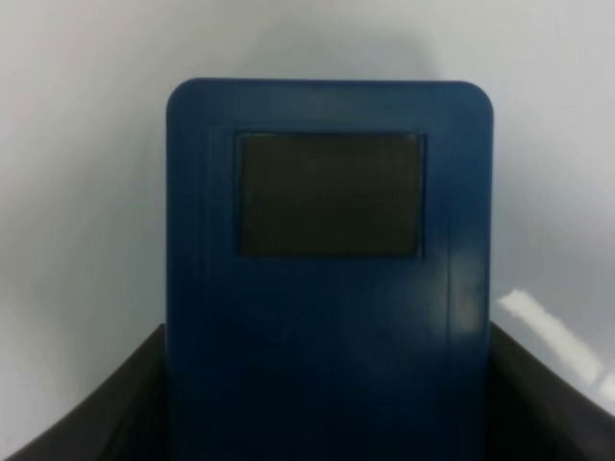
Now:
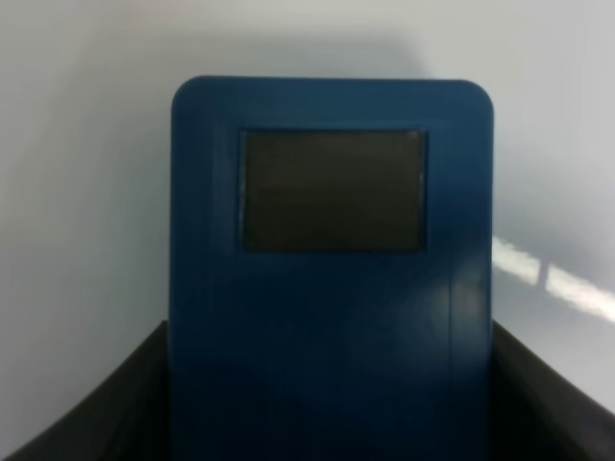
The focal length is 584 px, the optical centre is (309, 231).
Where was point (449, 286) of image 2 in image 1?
moved
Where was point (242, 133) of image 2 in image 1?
moved
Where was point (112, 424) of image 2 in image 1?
on the gripper
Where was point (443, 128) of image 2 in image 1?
moved
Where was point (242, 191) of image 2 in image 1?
moved
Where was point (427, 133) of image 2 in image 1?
moved
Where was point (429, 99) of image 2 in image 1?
moved
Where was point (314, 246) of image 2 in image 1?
moved
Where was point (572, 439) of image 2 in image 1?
on the gripper
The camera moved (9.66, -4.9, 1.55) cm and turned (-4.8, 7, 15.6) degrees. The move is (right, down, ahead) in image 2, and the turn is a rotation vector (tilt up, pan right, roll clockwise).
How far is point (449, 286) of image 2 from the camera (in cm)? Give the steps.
Same point in image 1: it moved, so can't triangulate
Depth ~ 9.9 cm
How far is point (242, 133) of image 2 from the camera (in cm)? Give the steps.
Same point in image 1: it moved, so can't triangulate
Depth ~ 9.7 cm
